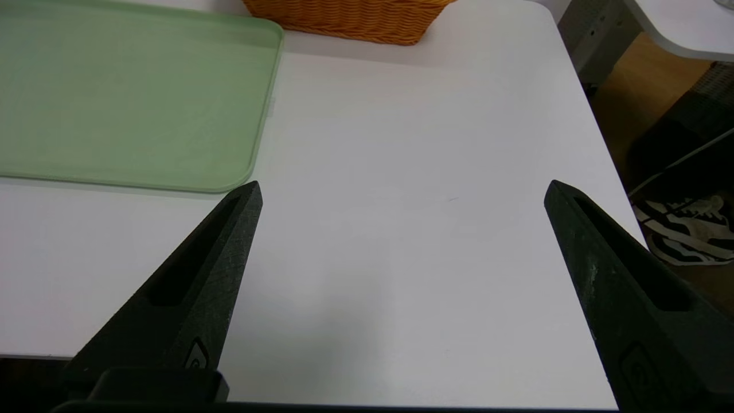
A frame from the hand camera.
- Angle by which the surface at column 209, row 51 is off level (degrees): 0
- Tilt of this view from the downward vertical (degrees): 33
